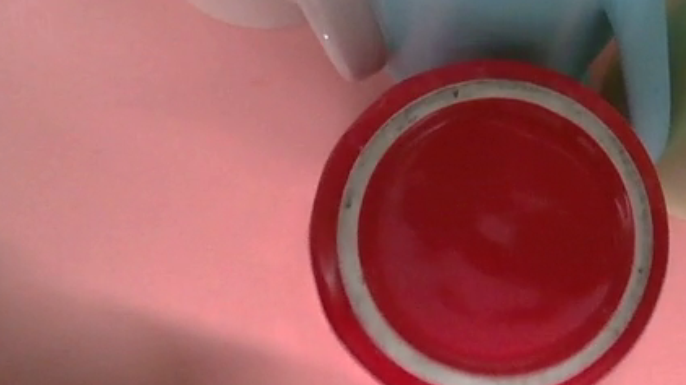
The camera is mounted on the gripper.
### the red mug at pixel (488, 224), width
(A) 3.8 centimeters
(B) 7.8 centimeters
(B) 7.8 centimeters

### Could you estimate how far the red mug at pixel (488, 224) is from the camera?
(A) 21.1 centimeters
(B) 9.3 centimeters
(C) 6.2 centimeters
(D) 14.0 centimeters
(D) 14.0 centimeters

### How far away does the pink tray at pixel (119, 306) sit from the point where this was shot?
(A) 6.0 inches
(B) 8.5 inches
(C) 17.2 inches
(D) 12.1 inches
(B) 8.5 inches

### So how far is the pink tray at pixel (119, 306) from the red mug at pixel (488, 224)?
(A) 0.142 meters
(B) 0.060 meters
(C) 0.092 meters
(A) 0.142 meters

